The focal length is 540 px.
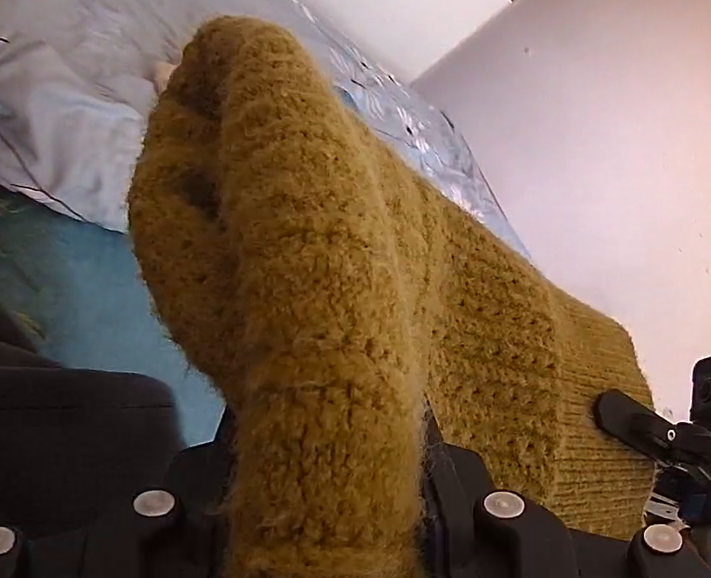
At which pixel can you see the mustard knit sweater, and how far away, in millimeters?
[312,275], 87 millimeters

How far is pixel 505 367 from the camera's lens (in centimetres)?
16.6

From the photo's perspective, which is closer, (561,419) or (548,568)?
(548,568)

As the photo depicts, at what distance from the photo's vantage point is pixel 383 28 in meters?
1.846

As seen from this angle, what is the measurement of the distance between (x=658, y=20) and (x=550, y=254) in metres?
1.651

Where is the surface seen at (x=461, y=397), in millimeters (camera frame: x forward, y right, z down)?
(154, 31, 32)

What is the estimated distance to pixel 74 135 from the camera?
1.553 feet

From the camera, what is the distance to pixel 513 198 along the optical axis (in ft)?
10.905

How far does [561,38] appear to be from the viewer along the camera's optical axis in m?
2.998

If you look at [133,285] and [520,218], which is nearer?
[133,285]

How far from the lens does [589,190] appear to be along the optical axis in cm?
294.1

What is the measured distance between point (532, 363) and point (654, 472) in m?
0.108

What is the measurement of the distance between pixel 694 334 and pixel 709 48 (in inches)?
68.91

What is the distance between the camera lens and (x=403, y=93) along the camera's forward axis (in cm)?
182.7

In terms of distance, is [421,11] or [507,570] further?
[421,11]

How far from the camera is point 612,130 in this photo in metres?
2.915

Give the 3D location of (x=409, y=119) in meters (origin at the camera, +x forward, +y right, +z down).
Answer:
(1.677, 0.180, -0.549)

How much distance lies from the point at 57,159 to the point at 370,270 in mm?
505
